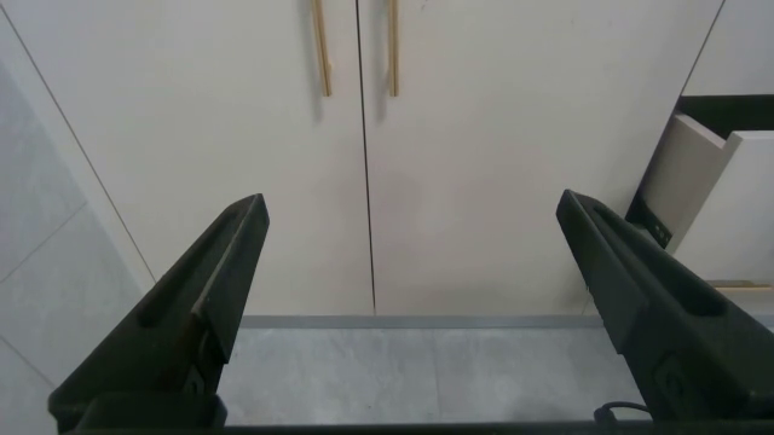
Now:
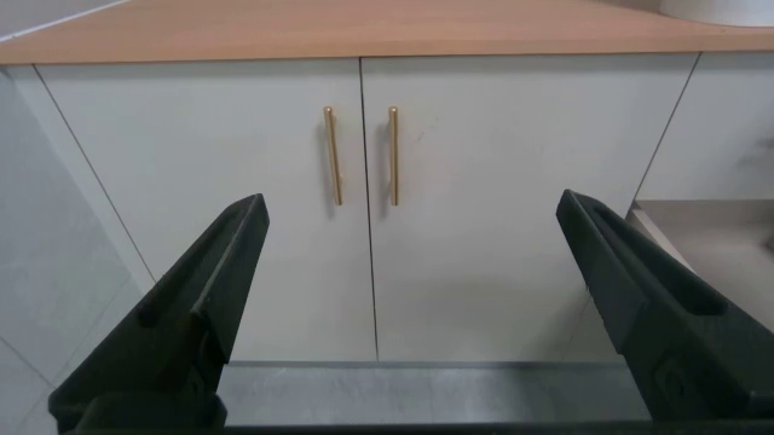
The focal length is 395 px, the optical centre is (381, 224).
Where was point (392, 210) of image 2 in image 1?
[390, 109]
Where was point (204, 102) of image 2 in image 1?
out of view
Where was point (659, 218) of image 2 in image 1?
[705, 125]
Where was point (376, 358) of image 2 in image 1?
[373, 312]
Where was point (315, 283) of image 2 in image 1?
[301, 211]
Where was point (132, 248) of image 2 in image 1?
[88, 165]
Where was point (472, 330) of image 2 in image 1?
[482, 275]
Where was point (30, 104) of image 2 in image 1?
out of view
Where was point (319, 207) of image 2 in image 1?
[305, 106]
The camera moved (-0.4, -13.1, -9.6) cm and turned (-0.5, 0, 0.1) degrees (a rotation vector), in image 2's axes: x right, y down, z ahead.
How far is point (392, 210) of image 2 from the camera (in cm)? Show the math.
Same point in image 1: (390, 109)
Lens distortion: small
With the camera's turn undone = (390, 109) rotated by (0.5, 0, -0.1) degrees = (390, 105)
Shift in y = 105 - 210 = -105 px
Pixels from centre = 105 - 224 = -119 px
Depth = (focal length × move down - pixels from centre × move ahead) / shift = (395 × (-13.1) - (-119) × (-9.6)) / (-105) = (-5174.5 - 1142.4) / (-105) = -6316.9 / (-105) = 60.2 cm
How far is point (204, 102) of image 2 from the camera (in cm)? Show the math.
Same point in image 1: out of view, so can't triangulate
Depth by eye ≈ 50.2 cm
